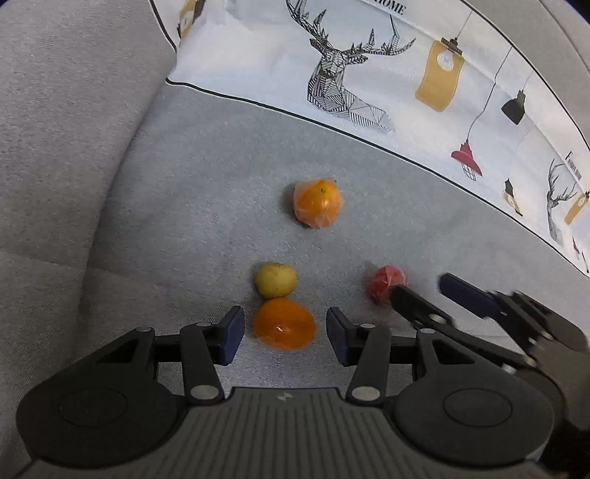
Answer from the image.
- Between the spot at (283, 171) and the spot at (323, 203), which is at greater depth? Tell me briefly.
- It would be the spot at (283, 171).
- Between the spot at (488, 294) and the spot at (478, 99), which is at greater depth? Tell me briefly.
- It would be the spot at (478, 99).
- Between the spot at (121, 274) and the spot at (253, 247), which is at greater depth? Tell me briefly.
- It would be the spot at (253, 247).
- If you measured straight from the spot at (323, 203) to the spot at (121, 274) with a ruler, what would you get in cm? Tell me briefly.
- Looks like 15.6cm.
- distance the spot at (488, 294) and the spot at (325, 354)
Use cm. Tell me briefly.
- Somewhere around 13.5cm.
